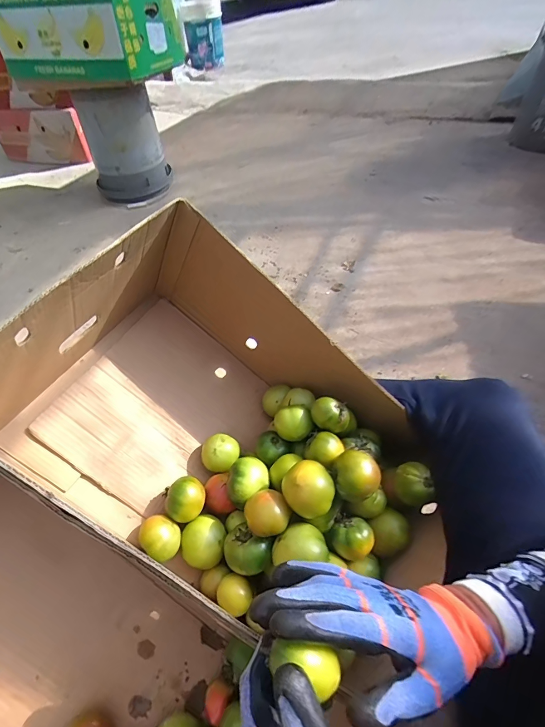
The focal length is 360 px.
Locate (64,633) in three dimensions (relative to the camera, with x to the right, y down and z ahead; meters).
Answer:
(-0.263, 0.342, 0.411)

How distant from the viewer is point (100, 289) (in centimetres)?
44.4

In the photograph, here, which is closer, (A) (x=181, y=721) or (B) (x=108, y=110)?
(A) (x=181, y=721)

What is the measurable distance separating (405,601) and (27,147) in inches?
95.46

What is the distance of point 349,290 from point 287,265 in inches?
8.60

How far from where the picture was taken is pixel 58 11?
3.568ft

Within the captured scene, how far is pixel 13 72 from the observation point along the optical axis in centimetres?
128.2

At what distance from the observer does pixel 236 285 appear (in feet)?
1.681

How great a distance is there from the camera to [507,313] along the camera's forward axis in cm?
96.8

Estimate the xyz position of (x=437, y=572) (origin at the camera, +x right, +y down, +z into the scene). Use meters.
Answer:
(0.188, 0.243, 0.412)

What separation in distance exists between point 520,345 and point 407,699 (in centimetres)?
88.2

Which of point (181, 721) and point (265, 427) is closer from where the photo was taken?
point (181, 721)

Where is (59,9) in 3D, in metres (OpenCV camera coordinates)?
(-0.624, -1.018, 1.084)

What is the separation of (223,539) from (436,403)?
1.087 feet

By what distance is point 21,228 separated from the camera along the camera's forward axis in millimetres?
1397

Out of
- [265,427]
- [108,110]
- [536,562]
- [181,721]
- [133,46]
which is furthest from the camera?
[108,110]

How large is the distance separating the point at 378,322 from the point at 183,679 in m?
0.831

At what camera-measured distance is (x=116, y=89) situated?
124.2 cm

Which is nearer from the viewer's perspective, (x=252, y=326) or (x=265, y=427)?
(x=252, y=326)

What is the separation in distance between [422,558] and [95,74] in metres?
1.589

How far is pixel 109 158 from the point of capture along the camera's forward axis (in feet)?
4.587

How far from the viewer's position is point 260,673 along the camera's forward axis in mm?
222

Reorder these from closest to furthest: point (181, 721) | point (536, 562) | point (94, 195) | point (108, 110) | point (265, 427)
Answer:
point (536, 562), point (181, 721), point (265, 427), point (108, 110), point (94, 195)
